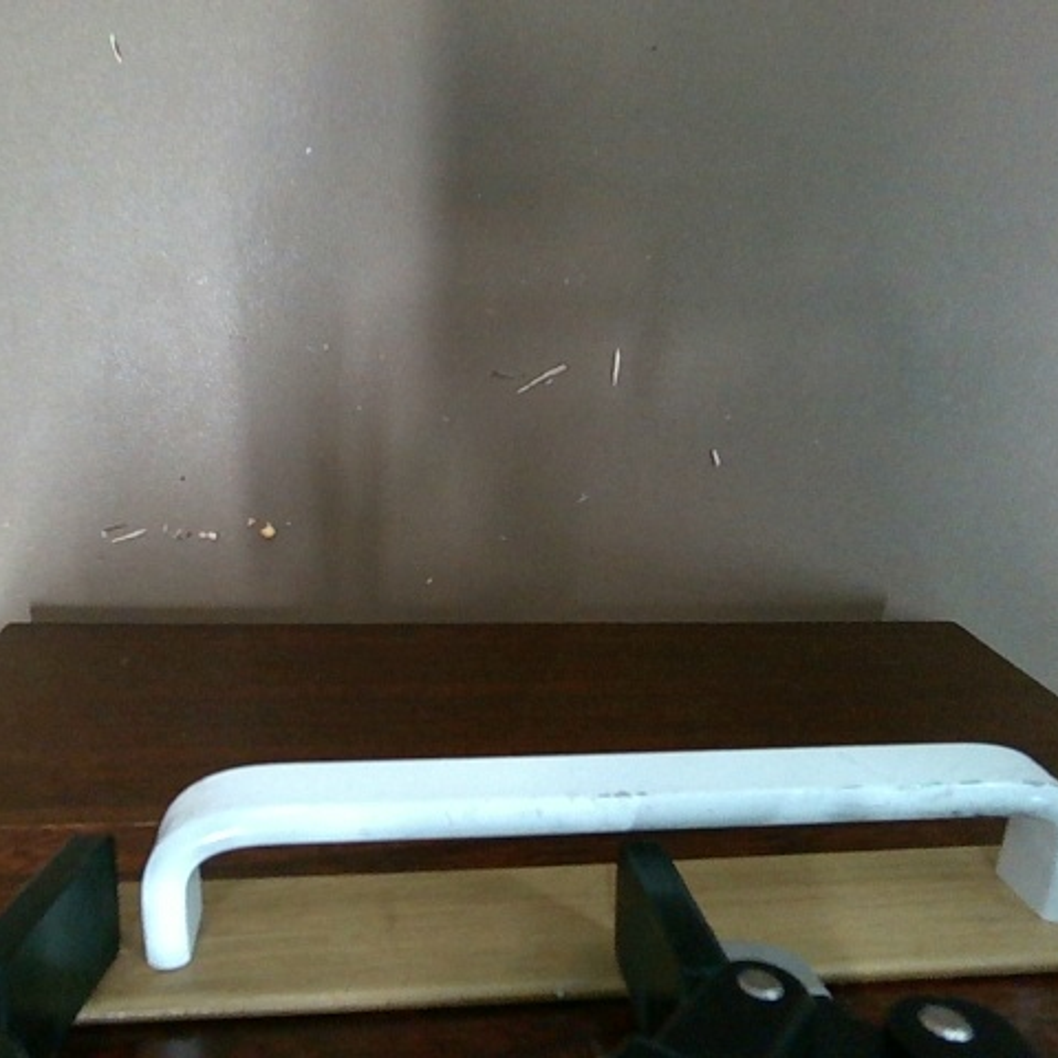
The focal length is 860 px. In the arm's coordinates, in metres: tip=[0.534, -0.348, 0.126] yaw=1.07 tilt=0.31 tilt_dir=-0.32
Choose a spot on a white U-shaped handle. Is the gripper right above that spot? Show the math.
White U-shaped handle: at (342, 803)
Going straight down, the gripper lands at: (367, 861)
Error right in the picture ≈ -0.002 m
Error up in the picture ≈ 0.031 m
Picture right, in the arm's axes = (cos(yaw), sin(yaw)) = (cos(1.07), sin(1.07)) = (0.480, 0.877)
Picture up, in the arm's axes = (-sin(yaw), cos(yaw)) = (-0.877, 0.480)
Move = error right · picture right + error up · picture up = -0.002 · (0.480, 0.877) + 0.031 · (-0.877, 0.480) = (-0.028, 0.013) m
New position = tip + move = (0.534, -0.348) + (-0.028, 0.013) = (0.506, -0.335) m
Length of the move = √((-0.028)² + 0.013²) = 0.031 m
Lined up (within 0.02 m)? 0.031 ≥ 0.02, so no
